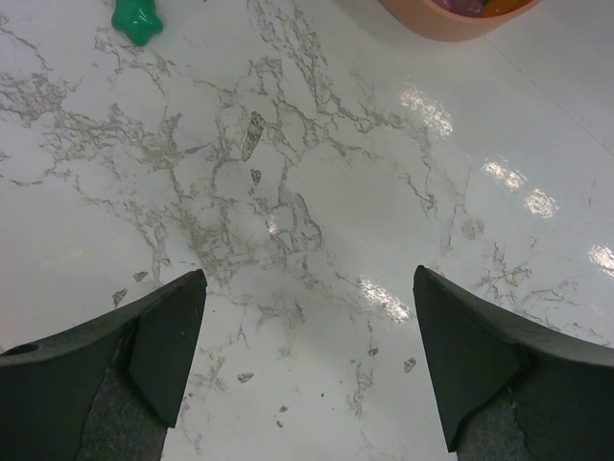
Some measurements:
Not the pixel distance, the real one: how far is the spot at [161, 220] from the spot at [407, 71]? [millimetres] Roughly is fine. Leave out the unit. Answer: 158
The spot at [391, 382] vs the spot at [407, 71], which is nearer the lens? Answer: spot at [407, 71]
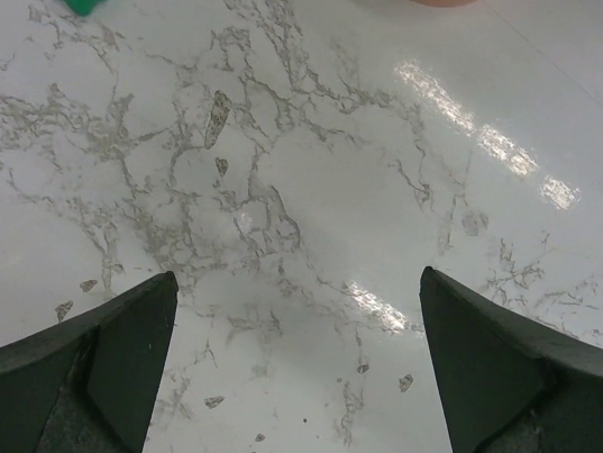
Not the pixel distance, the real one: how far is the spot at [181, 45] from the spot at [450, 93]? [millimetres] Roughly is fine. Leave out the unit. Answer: 125
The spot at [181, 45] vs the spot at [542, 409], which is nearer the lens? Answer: spot at [542, 409]
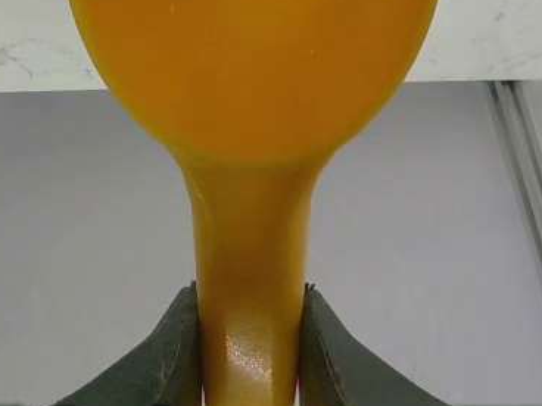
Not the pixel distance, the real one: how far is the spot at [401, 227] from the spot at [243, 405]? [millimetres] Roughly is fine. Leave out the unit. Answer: 481
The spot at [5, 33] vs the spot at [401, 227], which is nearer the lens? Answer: spot at [5, 33]
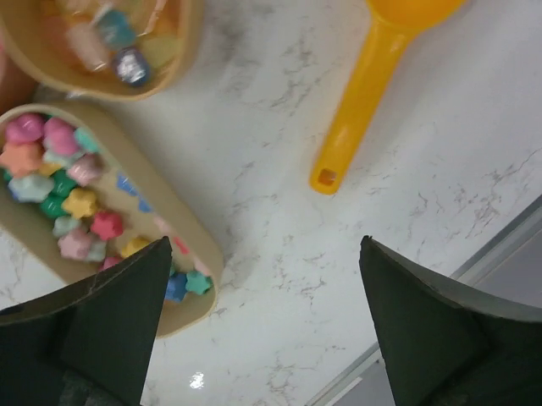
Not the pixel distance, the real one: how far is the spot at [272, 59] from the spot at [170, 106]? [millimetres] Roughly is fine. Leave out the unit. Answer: 78
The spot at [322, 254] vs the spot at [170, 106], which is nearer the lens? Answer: spot at [170, 106]
